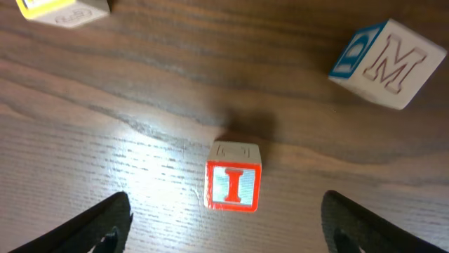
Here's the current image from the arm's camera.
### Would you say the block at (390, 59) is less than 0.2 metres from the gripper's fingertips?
yes

